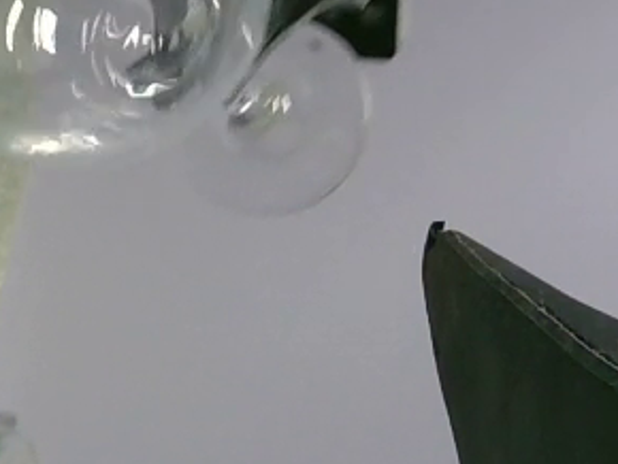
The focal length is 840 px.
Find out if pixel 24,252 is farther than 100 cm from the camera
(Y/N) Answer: N.
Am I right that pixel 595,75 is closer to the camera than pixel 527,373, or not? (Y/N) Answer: N.
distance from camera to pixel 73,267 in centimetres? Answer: 74.4 cm.
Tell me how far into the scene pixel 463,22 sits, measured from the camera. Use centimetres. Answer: 79.6 cm.
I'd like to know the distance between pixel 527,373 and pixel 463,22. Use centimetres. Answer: 73.1 cm.
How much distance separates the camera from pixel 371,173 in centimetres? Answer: 75.6 cm.
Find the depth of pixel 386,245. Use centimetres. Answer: 73.2 cm.
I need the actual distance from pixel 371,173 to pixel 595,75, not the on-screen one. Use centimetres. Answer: 21.5 cm.
